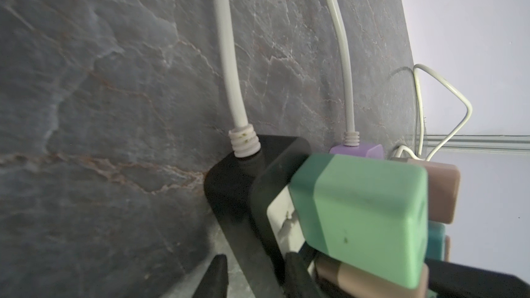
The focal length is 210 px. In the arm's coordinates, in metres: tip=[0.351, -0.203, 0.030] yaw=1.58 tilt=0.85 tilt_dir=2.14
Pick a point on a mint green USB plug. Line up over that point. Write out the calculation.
Mint green USB plug: at (359, 199)
Where the gripper would land: (240, 261)
Error right in the picture ≈ 0.013 m
Error up in the picture ≈ 0.035 m
Picture right, in the arm's axes = (cos(yaw), sin(yaw)) = (cos(1.58), sin(1.58)) = (-0.009, 1.000)
Picture up, in the arm's axes = (-sin(yaw), cos(yaw)) = (-1.000, -0.009)
Move = error right · picture right + error up · picture up = 0.013 · (-0.009, 1.000) + 0.035 · (-1.000, -0.009) = (-0.035, 0.013) m
Goal = tip + move = (0.351, -0.203) + (-0.035, 0.013) = (0.316, -0.190) m
Distance to move = √((-0.035)² + 0.013²) = 0.037 m
Lined up before moving (within 0.02 m)? 0.037 ≥ 0.02, so no
